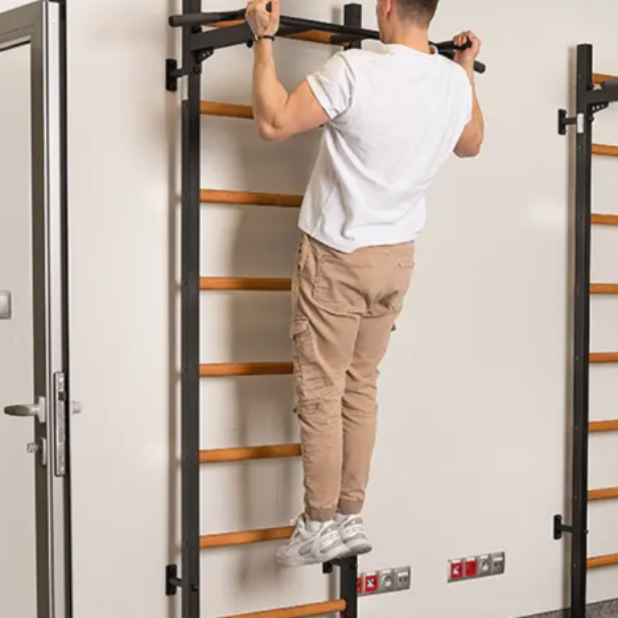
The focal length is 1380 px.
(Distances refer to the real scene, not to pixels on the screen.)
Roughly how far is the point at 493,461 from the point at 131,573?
1519 mm

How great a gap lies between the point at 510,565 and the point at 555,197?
1.41m

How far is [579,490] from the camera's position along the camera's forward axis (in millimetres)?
5174

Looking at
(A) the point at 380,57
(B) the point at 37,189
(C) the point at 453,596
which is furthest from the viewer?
(C) the point at 453,596

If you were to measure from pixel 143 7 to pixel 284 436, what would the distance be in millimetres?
1396

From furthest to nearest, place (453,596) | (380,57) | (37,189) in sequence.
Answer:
(453,596) > (380,57) > (37,189)

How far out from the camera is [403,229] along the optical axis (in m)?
4.01

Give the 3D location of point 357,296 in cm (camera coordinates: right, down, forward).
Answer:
(14, -4, 399)

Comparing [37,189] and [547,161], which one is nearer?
[37,189]

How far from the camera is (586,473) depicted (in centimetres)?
522

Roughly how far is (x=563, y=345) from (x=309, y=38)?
1613 millimetres

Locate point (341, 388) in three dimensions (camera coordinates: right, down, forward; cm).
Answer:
(9, 23, 405)

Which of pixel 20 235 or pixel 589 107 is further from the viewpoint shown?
pixel 589 107

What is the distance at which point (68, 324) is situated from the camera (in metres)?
3.08

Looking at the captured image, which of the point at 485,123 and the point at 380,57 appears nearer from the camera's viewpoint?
the point at 380,57

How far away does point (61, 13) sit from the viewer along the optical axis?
3.05 meters

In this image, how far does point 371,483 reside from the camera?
15.5ft

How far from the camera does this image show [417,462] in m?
4.83

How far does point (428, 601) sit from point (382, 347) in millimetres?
1191

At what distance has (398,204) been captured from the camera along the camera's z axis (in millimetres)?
3963

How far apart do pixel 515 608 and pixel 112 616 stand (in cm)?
170

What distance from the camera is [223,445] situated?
4.37m

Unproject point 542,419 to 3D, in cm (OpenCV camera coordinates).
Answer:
(89, 42, 521)
